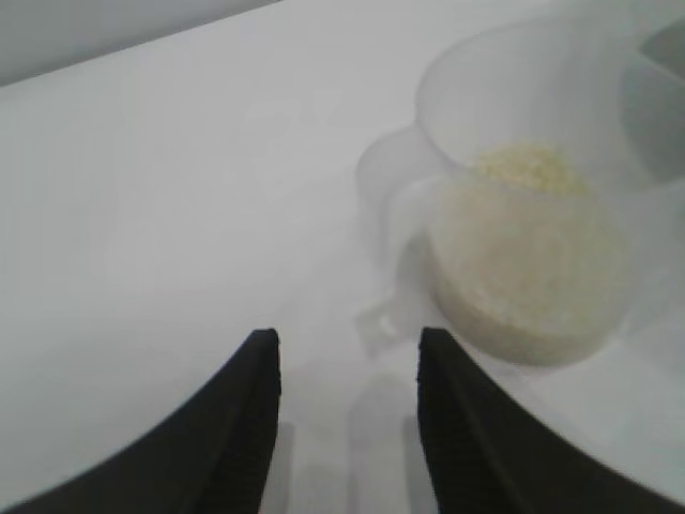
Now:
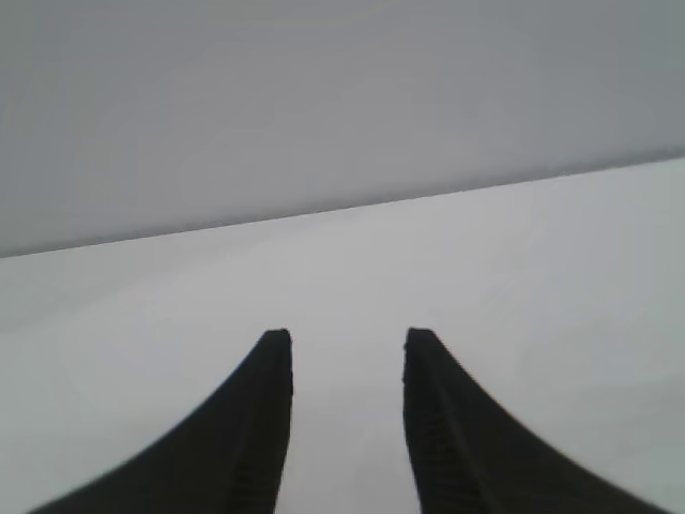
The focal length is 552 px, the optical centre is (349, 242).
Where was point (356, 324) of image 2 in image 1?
[76, 177]
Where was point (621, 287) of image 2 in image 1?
[354, 85]
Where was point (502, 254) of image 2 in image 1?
[239, 77]
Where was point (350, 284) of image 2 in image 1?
[69, 138]
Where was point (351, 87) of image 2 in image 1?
out of view
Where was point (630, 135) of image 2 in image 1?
out of view
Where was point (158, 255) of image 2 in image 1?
out of view
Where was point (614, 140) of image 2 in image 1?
out of view
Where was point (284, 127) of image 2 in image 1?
out of view
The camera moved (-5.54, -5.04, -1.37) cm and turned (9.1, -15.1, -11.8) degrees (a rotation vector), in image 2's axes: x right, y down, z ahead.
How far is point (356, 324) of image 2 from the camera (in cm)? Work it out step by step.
In image 1: (76, 177)
Lens distortion: small
With the camera's turn undone = (76, 177) rotated by (-9.1, 15.1, 11.8) degrees = (249, 231)
Disparity in x = 249 − 356 = -107 px
Pixels from centre = 249 − 349 = -100 px
Depth = (focal length × move right − pixels from centre × move ahead) / disparity = (552 × (-5.54) − (-100) × (-1.37)) / (-107) = (-3058.08 − 137) / (-107) = -3195.08 / (-107) = 29.9 cm
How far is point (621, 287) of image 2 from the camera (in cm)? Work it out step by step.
In image 1: (354, 85)
Lens distortion: small
With the camera's turn undone = (354, 85) rotated by (-9.1, 15.1, 11.8) degrees = (524, 191)
Disparity in x = 524 − 621 = -97 px
Pixels from centre = 524 − 349 = 175 px
Depth = (focal length × move right − pixels from centre × move ahead) / disparity = (552 × (-5.54) − 175 × (-1.37)) / (-97) = (-3058.08 − (-239.75)) / (-97) = -2818.33 / (-97) = 29.1 cm
